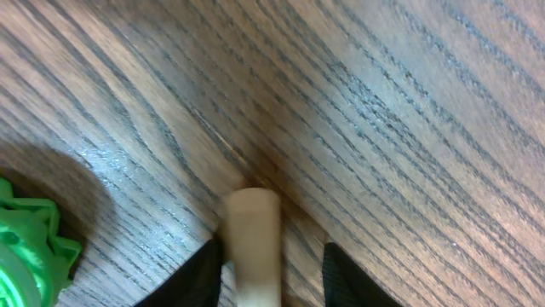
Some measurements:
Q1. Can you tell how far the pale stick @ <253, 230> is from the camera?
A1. 8.9 cm

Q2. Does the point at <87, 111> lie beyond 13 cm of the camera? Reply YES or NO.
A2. NO

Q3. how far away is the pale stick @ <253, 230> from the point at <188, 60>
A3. 5.4 cm

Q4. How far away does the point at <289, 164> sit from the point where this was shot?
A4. 8.8 cm

